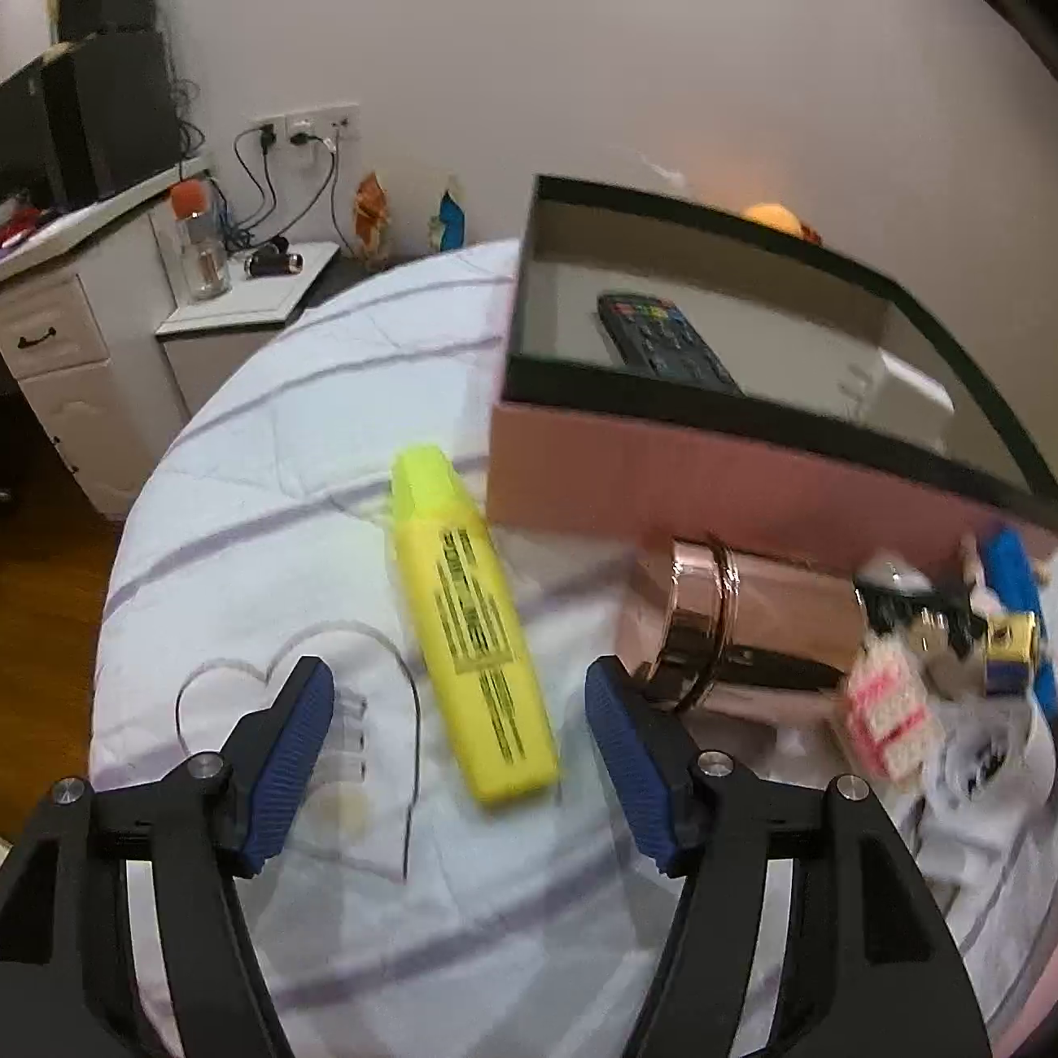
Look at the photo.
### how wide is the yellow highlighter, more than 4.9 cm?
Nope

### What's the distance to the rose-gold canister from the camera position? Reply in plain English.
9.1 cm.

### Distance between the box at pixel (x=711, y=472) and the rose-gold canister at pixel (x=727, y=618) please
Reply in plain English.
Around 5.0 cm.

